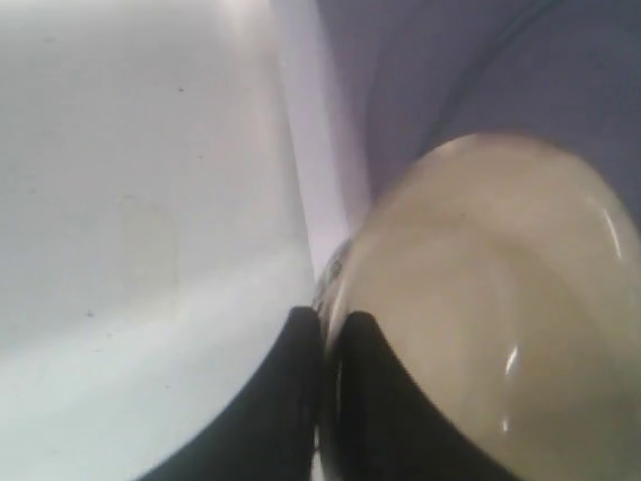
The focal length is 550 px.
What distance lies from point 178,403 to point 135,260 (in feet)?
0.215

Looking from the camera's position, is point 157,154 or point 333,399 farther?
point 157,154

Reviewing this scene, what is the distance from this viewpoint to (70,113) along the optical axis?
19.0 cm

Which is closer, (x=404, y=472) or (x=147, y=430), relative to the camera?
(x=404, y=472)

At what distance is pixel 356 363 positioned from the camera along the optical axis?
0.095 meters

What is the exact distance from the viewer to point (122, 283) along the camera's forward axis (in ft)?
0.699

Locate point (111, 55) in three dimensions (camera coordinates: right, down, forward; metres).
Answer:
(-0.072, -0.064, 0.192)

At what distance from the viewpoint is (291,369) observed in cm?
9.2

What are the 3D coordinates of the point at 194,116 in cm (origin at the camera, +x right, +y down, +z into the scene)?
(-4.8, -4.7, 21.2)

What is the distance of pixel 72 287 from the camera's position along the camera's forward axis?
0.204 meters

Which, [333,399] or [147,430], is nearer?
[333,399]

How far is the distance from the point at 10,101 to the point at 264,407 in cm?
15.2

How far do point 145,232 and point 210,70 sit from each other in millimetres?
66

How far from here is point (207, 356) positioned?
0.239m

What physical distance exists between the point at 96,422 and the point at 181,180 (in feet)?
0.323

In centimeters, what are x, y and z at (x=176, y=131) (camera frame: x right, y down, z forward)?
(-5.4, -4.1, 20.9)

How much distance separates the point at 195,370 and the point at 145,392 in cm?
2.1

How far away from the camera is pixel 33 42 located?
180 millimetres

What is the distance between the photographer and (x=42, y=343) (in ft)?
0.669

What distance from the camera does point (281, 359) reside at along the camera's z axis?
0.314 feet

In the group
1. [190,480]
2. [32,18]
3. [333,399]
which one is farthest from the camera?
[32,18]

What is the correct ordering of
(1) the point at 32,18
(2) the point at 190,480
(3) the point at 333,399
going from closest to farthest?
(2) the point at 190,480, (3) the point at 333,399, (1) the point at 32,18

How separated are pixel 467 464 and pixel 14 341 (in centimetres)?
18.0
